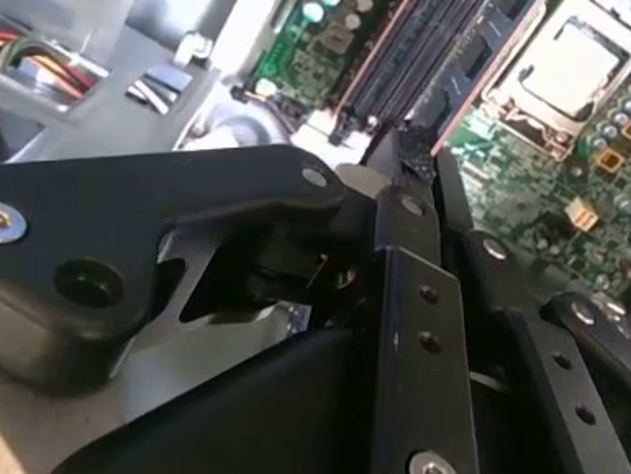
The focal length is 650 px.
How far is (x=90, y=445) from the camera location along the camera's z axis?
0.208ft

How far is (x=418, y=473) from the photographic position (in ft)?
0.21

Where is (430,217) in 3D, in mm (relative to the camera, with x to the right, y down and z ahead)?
(22, -4, 125)

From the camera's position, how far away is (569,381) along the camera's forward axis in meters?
0.09

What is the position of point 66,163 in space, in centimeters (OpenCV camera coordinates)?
(-3.2, -1.0, 8.7)

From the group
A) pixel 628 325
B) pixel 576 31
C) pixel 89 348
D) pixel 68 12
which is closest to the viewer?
pixel 89 348

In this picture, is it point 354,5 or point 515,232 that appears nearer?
point 354,5

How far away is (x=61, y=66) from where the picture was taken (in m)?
0.30

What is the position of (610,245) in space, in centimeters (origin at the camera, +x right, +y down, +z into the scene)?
(15.4, 0.5, 32.4)

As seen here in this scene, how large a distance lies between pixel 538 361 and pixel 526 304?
0.072ft

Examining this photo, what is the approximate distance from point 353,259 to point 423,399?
4.2 cm

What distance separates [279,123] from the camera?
315 mm

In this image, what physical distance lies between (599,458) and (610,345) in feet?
0.12

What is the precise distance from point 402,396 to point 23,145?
0.17 metres

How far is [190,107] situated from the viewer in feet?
0.86

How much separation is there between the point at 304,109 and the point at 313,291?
19.8 cm

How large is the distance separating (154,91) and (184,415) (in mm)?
212

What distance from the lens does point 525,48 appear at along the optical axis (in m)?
0.27

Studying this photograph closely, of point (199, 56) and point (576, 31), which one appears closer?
point (576, 31)

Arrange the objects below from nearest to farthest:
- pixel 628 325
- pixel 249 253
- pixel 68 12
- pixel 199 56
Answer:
pixel 249 253
pixel 68 12
pixel 199 56
pixel 628 325

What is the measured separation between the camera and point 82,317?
0.07 metres

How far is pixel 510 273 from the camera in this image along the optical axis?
116 millimetres

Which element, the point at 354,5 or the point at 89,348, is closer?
the point at 89,348
